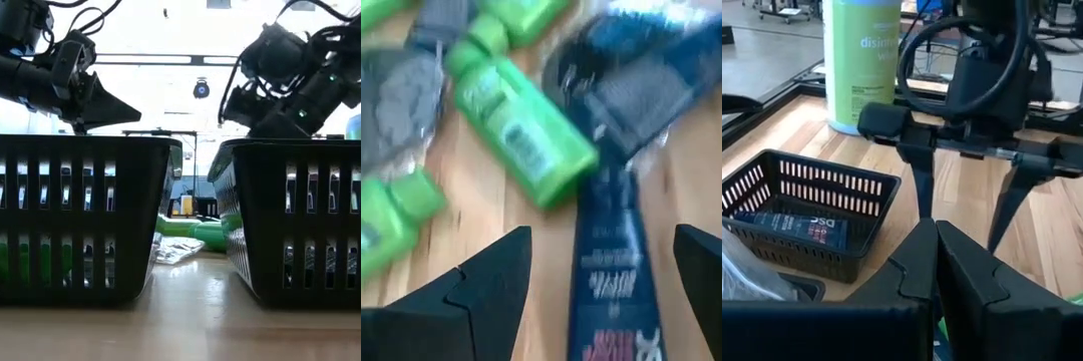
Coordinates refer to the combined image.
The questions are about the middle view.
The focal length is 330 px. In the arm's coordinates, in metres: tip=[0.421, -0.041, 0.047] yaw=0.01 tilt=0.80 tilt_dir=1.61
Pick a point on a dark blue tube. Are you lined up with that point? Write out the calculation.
Dark blue tube: at (608, 281)
Going straight down, the gripper lands at: (605, 254)
Error right in the picture ~ 0.001 m
Error up in the picture ~ -0.010 m
Picture right, in the arm's axes = (cos(yaw), sin(yaw)) = (cos(0.01), sin(0.01)) = (1.000, 0.010)
Picture up, in the arm's axes = (-sin(yaw), cos(yaw)) = (-0.010, 1.000)
Move = error right * picture right + error up * picture up = 0.001 * (1.000, 0.010) + (-0.010) * (-0.010, 1.000) = (0.001, -0.010) m
New position = tip + move = (0.421, -0.041) + (0.001, -0.010) = (0.422, -0.051) m
Length of the move = sqrt(0.001**2 + (-0.010)**2) = 0.010 m
Lined up (within 0.02 m)? 0.010 < 0.02, so yes
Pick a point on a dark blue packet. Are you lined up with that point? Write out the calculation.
Dark blue packet: at (653, 69)
Going straight down, the gripper lands at: (605, 254)
Error right in the picture ~ 0.027 m
Error up in the picture ~ 0.090 m
Picture right, in the arm's axes = (cos(yaw), sin(yaw)) = (cos(0.01), sin(0.01)) = (1.000, 0.010)
Picture up, in the arm's axes = (-sin(yaw), cos(yaw)) = (-0.010, 1.000)
Move = error right * picture right + error up * picture up = 0.027 * (1.000, 0.010) + 0.090 * (-0.010, 1.000) = (0.026, 0.090) m
New position = tip + move = (0.421, -0.041) + (0.026, 0.090) = (0.447, 0.049) m
Length of the move = sqrt(0.026**2 + 0.090**2) = 0.094 m
Lined up (within 0.02 m)? 0.094 >= 0.02, so no
